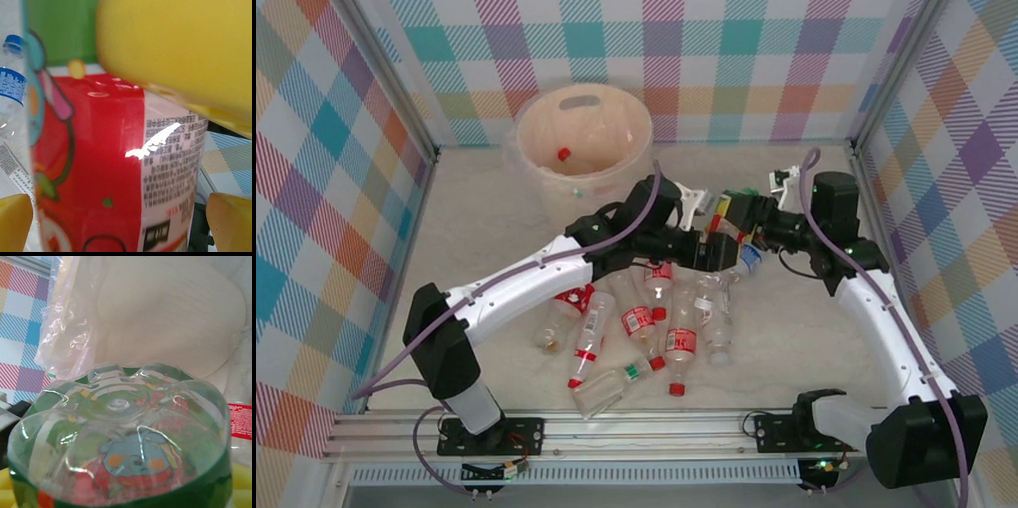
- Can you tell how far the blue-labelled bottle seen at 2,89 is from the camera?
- 25.4 cm
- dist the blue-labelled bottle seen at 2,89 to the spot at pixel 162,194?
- 26.8 cm
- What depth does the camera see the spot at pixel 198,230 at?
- 32.9 cm
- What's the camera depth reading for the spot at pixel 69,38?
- 4.2 cm
